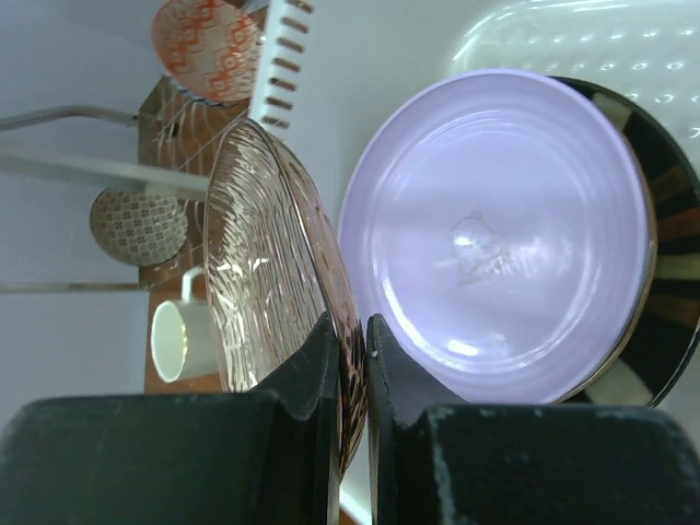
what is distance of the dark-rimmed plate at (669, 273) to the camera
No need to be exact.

19 centimetres

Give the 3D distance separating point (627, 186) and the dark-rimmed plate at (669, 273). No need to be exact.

4 centimetres

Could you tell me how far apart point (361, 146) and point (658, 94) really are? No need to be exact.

19 centimetres

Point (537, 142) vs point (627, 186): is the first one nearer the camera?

nope

